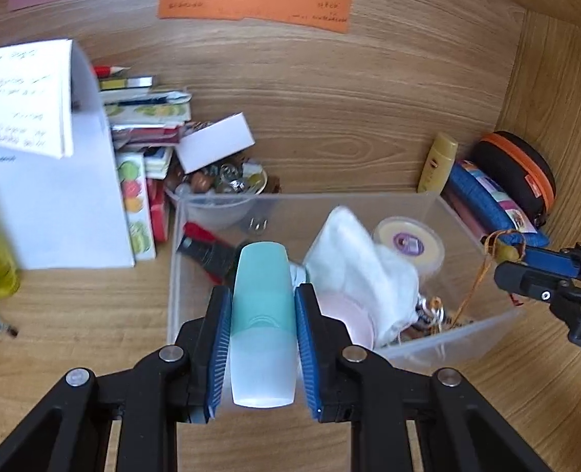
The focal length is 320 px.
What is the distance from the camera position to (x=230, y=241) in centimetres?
29.6

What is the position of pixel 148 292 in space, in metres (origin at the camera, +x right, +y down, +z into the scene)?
(-0.126, 0.052, 0.258)

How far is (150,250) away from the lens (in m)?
0.282

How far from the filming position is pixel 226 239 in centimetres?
29.3

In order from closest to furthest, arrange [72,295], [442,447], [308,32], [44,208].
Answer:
1. [442,447]
2. [44,208]
3. [72,295]
4. [308,32]

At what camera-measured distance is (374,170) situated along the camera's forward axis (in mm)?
441

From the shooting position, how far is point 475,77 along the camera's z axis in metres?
0.378

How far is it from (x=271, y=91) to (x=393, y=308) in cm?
26.6

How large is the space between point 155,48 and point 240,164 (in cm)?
15.8

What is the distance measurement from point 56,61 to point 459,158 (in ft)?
1.789

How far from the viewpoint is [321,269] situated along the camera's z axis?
22.9cm

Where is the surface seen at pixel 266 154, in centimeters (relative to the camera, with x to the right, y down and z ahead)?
(-2.9, -10.1, 38.0)

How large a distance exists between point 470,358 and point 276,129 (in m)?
0.330

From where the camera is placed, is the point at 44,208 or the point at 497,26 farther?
the point at 497,26

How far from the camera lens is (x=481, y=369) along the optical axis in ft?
0.778

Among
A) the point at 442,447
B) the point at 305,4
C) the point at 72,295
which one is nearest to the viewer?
the point at 442,447

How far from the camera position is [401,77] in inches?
14.10

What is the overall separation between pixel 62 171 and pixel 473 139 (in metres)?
0.568

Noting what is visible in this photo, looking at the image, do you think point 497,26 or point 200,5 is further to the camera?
point 497,26

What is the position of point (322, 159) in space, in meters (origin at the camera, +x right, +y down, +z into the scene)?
(0.043, -0.100, 0.406)

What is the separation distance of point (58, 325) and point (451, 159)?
501 millimetres

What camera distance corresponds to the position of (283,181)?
1.341ft

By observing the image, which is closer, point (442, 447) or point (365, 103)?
point (442, 447)
